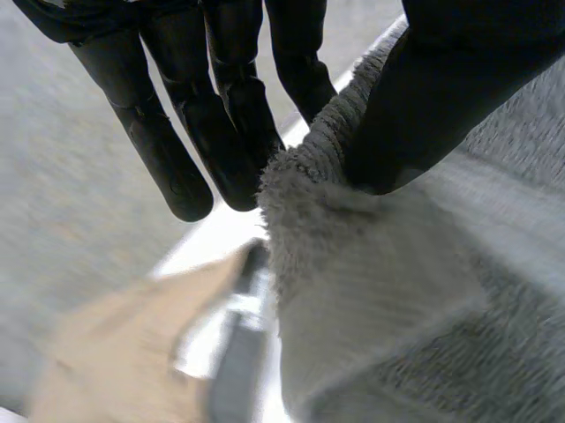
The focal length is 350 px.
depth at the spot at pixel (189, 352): 28.7 cm.
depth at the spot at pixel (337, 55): 75.4 cm.
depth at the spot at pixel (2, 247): 51.6 cm.
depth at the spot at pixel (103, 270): 58.6 cm.
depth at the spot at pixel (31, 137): 51.6 cm.
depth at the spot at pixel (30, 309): 54.3 cm.
